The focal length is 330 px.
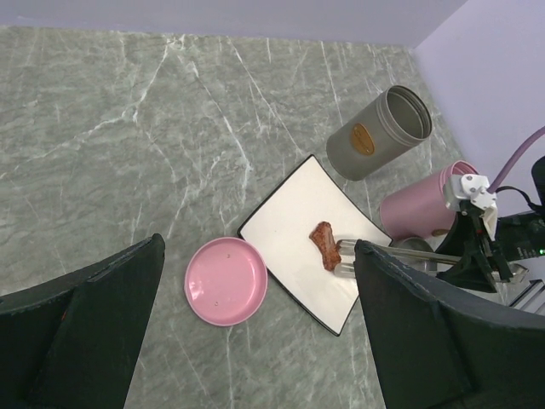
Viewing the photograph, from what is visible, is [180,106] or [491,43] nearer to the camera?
[180,106]

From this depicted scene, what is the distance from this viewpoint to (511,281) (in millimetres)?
436

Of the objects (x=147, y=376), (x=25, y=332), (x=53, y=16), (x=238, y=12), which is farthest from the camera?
(x=238, y=12)

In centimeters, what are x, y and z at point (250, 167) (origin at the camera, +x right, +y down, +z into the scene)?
(-3.3, -6.4, 54.3)

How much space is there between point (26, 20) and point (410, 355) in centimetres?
59.0

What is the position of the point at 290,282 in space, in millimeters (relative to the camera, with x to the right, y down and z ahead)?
(28, 111, 489)

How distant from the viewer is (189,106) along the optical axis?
527 millimetres

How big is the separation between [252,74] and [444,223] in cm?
42.8

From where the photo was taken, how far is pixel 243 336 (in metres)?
0.44

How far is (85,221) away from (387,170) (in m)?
0.56

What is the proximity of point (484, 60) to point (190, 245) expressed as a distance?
33.81 inches

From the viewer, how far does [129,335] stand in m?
0.12

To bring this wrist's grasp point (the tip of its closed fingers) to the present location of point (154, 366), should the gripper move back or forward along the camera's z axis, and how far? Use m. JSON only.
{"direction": "forward", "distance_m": 0.235}

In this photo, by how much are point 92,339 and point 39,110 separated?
0.44 meters

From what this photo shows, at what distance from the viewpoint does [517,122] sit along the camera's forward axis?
2.637ft

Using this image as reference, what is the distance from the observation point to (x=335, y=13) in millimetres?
689

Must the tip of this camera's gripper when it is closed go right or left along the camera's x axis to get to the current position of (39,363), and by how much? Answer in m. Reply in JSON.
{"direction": "left", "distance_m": 0.044}

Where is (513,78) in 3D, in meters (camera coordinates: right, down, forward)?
(0.580, -0.307, 0.791)

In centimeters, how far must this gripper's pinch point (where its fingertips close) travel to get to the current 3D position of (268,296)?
35.0

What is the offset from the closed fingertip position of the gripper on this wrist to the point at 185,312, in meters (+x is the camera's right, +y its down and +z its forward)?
(-0.103, 0.116, 0.271)

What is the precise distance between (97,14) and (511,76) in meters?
0.89

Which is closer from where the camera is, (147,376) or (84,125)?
(147,376)

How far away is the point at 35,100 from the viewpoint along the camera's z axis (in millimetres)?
423

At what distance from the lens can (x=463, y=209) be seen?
1.255 feet

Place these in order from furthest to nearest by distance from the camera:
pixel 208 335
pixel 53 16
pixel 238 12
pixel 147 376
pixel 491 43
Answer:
1. pixel 491 43
2. pixel 238 12
3. pixel 53 16
4. pixel 208 335
5. pixel 147 376

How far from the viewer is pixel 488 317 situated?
6.7 cm

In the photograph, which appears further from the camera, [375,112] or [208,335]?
[375,112]
